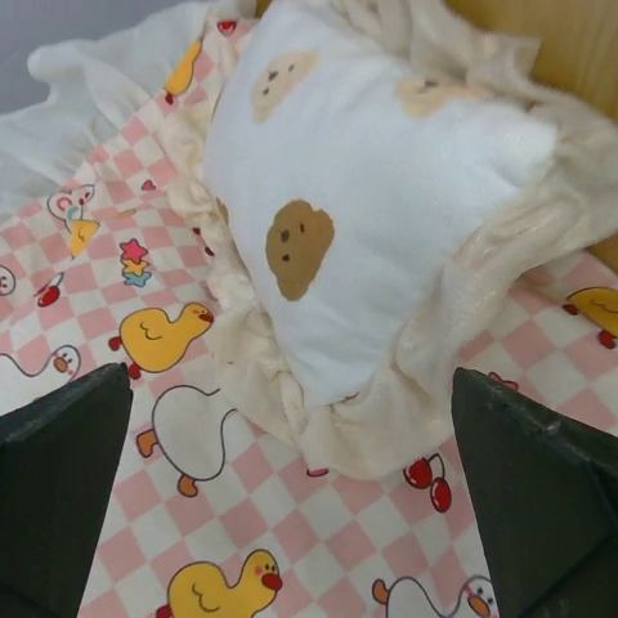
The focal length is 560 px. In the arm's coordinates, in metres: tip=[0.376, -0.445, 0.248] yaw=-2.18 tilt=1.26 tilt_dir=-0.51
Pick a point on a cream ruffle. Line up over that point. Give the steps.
Cream ruffle: at (361, 437)
Going straight down, the gripper lands at: (350, 428)
Offset right in the picture ~ 0.004 m
Offset up in the picture ~ -0.004 m
Picture right, in the arm's axes = (cos(yaw), sin(yaw)) = (cos(-2.18), sin(-2.18)) = (-0.572, -0.820)
Picture up, in the arm's axes = (-sin(yaw), cos(yaw)) = (0.820, -0.572)
Move = offset right * picture right + offset up * picture up = 0.004 * (-0.572, -0.820) + (-0.004) * (0.820, -0.572) = (-0.006, -0.001) m
Target = tip + move = (0.376, -0.445) + (-0.006, -0.001) = (0.370, -0.446) m
Distance to move = sqrt((-0.006)**2 + (-0.001)**2) = 0.006 m
Lined up before moving (within 0.02 m)? 0.006 < 0.02, so yes
